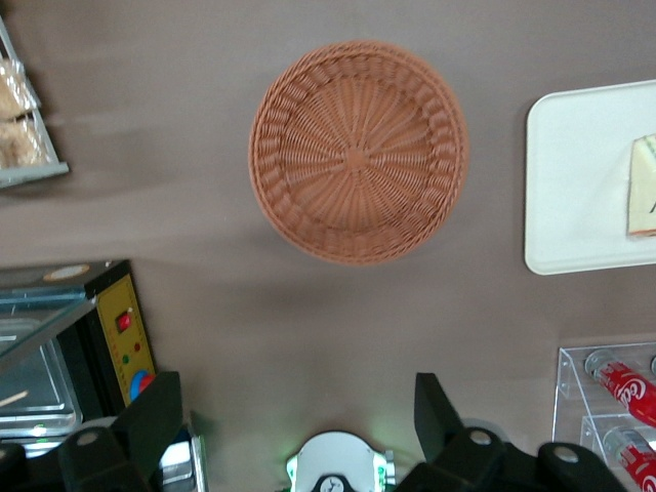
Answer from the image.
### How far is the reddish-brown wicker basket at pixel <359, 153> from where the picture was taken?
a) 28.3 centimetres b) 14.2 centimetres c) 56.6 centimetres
c

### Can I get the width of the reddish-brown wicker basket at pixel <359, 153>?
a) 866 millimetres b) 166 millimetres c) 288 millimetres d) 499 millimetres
c

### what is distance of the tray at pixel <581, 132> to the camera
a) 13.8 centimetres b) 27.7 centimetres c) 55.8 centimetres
c

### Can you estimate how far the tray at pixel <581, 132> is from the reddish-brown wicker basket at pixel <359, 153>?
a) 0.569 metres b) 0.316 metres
b

